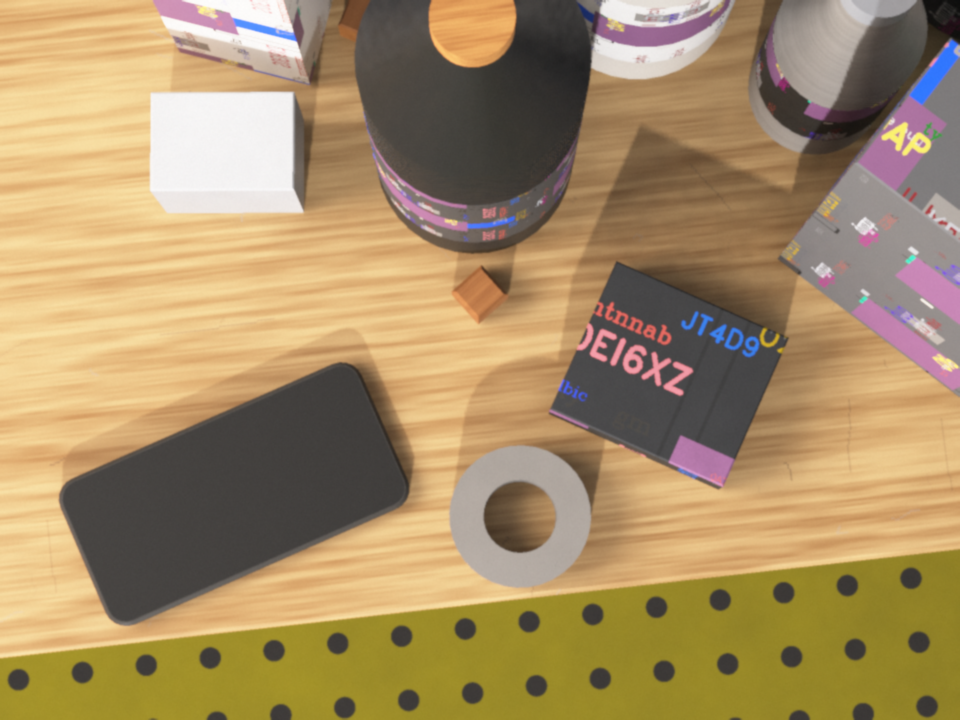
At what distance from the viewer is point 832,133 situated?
4.211 feet

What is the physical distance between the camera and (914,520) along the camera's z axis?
1.328m

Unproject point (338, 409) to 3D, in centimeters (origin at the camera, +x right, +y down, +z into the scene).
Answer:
(-6.2, 2.2, 132.4)

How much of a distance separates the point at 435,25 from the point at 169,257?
0.337 metres

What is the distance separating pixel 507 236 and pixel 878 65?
19.5 cm

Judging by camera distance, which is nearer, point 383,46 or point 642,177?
point 383,46

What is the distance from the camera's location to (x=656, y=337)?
1.306m

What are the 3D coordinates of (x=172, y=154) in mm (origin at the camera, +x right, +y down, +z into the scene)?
(-130, -87, 1271)

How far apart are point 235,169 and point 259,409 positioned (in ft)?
0.379

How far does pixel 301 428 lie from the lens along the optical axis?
1.323m

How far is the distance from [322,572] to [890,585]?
3.020ft

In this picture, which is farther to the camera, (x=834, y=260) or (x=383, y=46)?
(x=834, y=260)

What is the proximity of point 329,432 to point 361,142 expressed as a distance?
131 millimetres

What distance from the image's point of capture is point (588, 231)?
1.339 m

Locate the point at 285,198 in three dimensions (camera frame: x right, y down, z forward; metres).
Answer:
(-0.084, -0.070, 1.295)

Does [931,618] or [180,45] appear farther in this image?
[931,618]

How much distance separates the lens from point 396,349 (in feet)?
4.378

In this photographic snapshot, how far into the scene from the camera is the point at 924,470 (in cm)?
132.9

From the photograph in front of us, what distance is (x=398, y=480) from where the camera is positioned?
1321 millimetres

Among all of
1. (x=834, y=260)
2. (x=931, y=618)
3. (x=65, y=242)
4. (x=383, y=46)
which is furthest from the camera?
(x=931, y=618)

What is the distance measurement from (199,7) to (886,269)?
29.8 cm

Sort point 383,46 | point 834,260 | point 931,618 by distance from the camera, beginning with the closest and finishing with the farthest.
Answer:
1. point 383,46
2. point 834,260
3. point 931,618

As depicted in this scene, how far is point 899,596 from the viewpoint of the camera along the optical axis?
216.7cm
